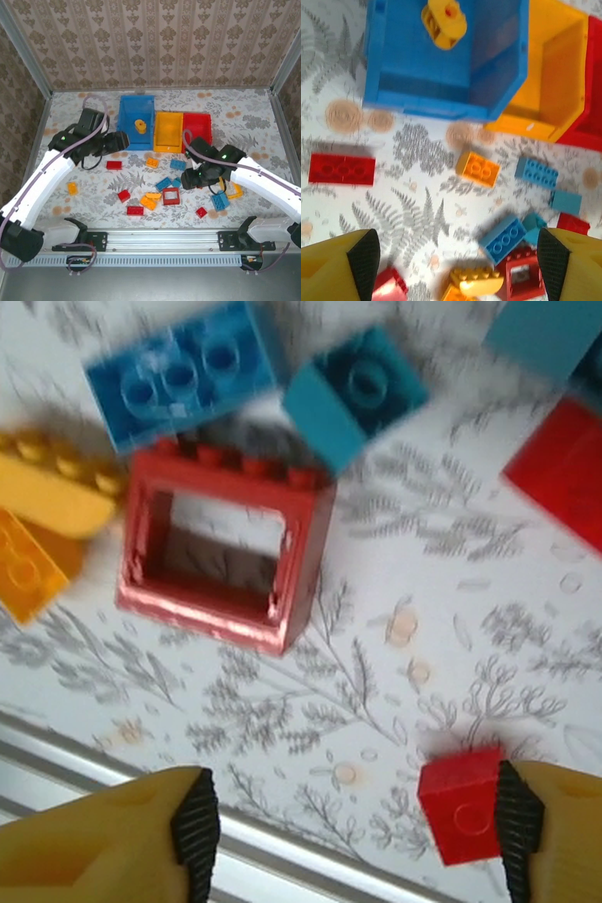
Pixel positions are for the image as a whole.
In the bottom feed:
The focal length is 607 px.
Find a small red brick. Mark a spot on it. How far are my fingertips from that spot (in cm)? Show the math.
Where the fingertips would meet: at (356, 790), depth ≈ 9.3 cm
Small red brick: at (461, 809), depth ≈ 21.4 cm
Ahead = object depth - fingertip depth = 21.4 - 9.3 = 12.1 cm
Right of the fingertips ≈ 3.9 cm
Down from the fingertips ≈ 5.3 cm
Total distance = √(ahead² + right² + down²) = √(12.1² + 3.9² + 5.3²) = 13.8 cm
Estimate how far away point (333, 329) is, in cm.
20.9
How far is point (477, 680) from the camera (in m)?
0.226
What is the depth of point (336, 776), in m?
0.247
